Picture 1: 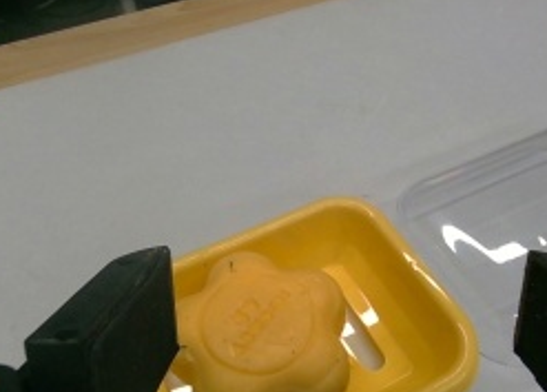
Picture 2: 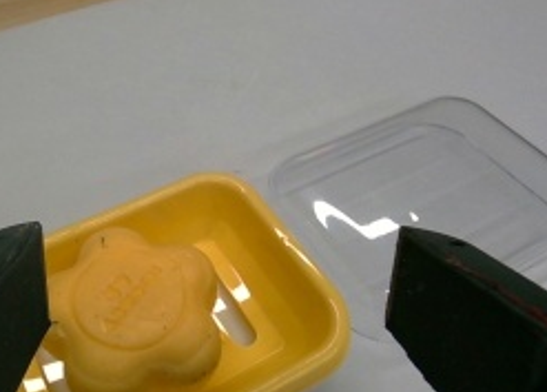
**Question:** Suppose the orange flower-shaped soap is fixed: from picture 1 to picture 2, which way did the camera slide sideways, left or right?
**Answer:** Right

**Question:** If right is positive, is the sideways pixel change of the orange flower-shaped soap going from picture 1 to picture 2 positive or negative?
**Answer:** Negative

